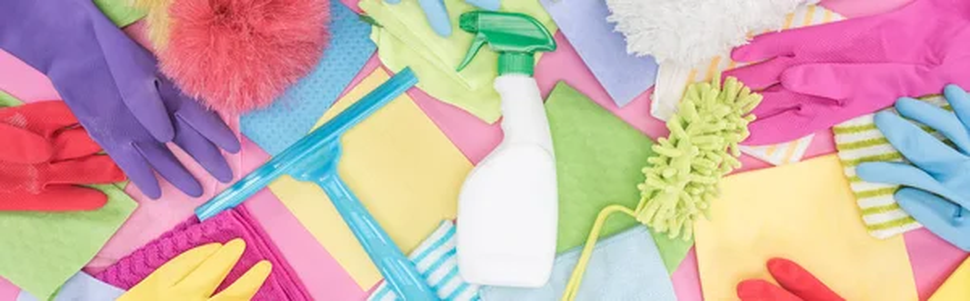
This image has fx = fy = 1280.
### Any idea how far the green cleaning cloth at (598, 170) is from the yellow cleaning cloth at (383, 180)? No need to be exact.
Just about 0.2 m.

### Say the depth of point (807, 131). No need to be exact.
Roughly 1.3 m from the viewpoint.

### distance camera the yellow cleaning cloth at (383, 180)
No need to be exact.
Approximately 1.3 m.

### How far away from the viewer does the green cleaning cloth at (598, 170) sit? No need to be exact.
1.3 m from the camera.

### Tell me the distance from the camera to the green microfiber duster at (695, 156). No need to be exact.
Its depth is about 1.2 m.

